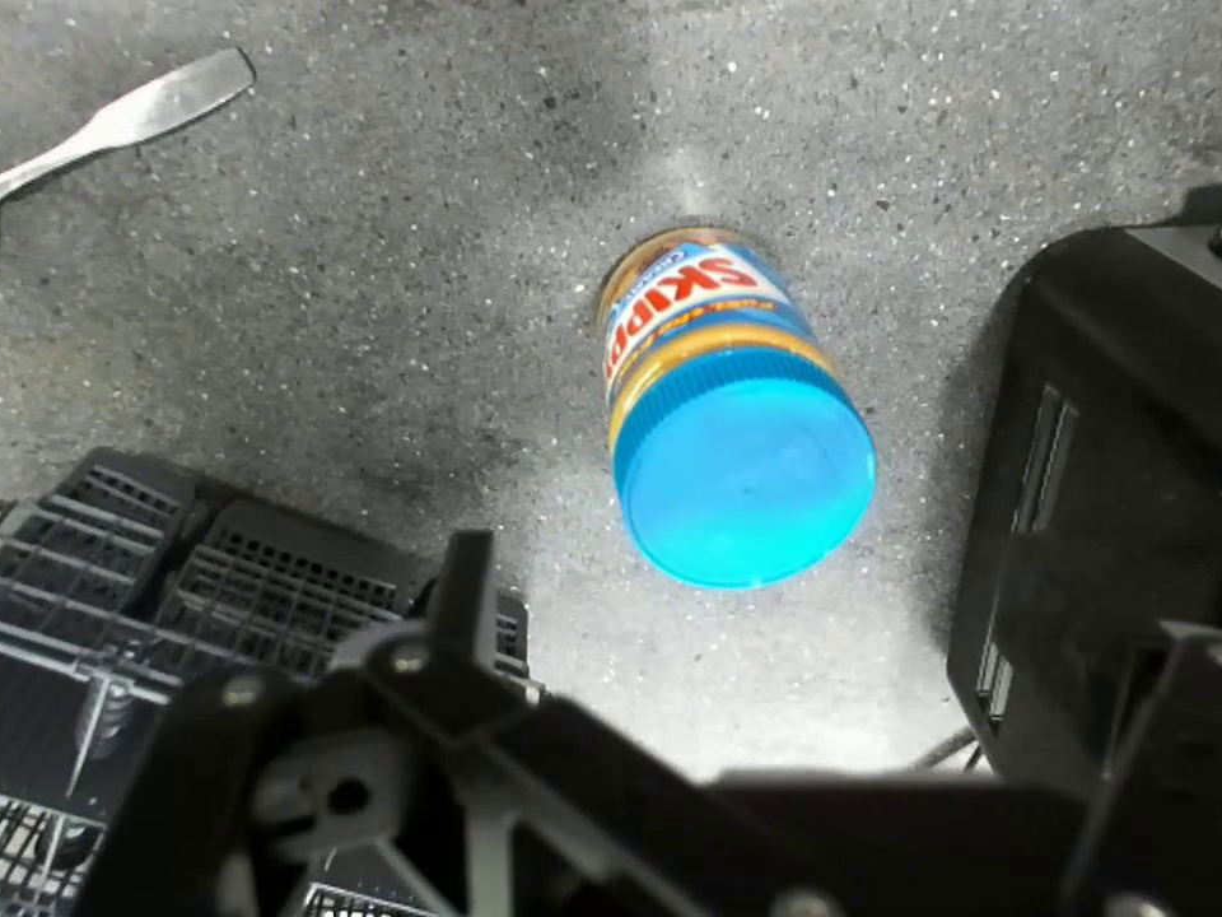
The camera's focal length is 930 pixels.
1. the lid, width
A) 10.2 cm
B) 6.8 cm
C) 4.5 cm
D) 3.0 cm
B)
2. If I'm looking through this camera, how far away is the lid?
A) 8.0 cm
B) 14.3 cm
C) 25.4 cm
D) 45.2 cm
C)
